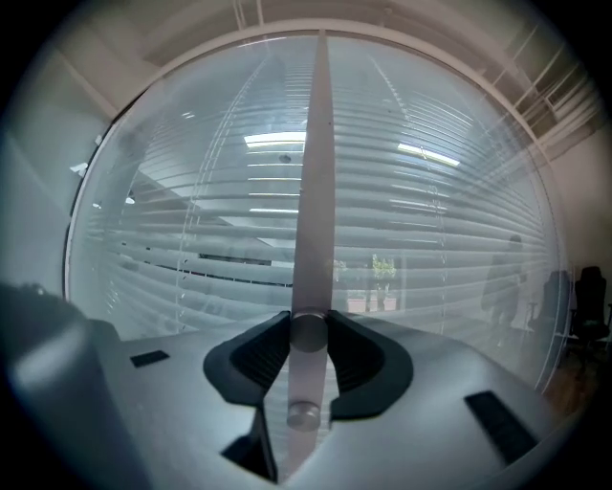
From the camera, how far is the point at [288, 160], in inches? Answer in JSON.
Answer: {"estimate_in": 7.0}
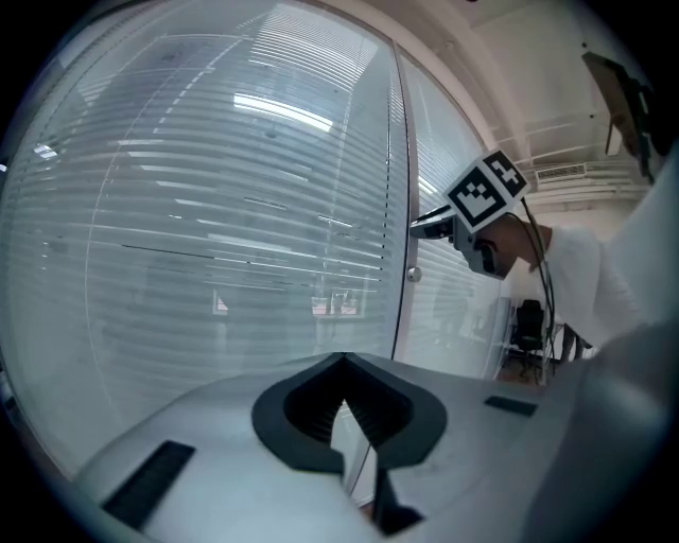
From the camera, how far is the point at [273, 214], in inches? Answer in JSON.
Answer: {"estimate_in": 8.2}
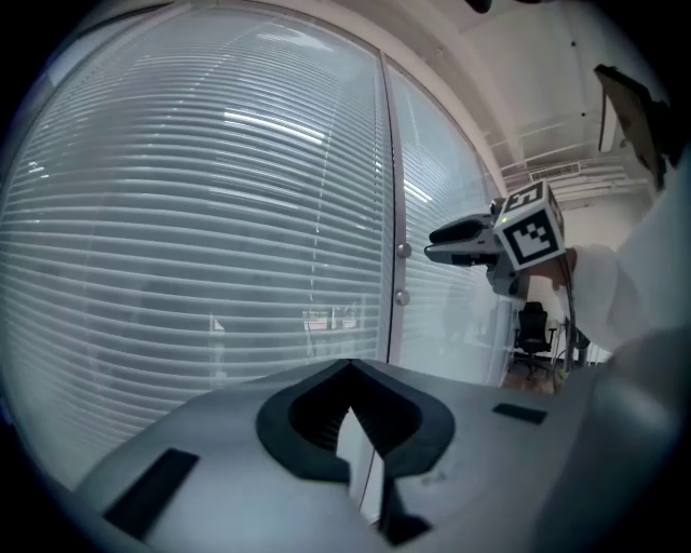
From the camera, how far is the point at [409, 270], in inches? Answer in JSON.
Answer: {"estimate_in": 14.8}
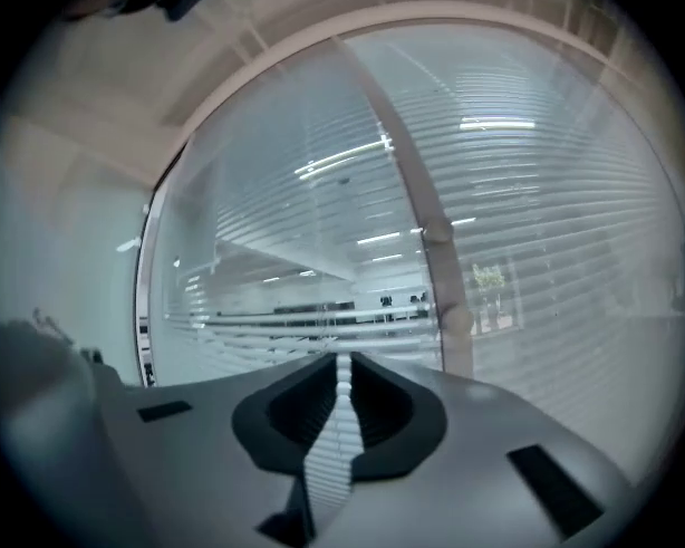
From the camera, how far is the point at [279, 280], in inches? Answer in JSON.
Answer: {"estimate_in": 11.1}
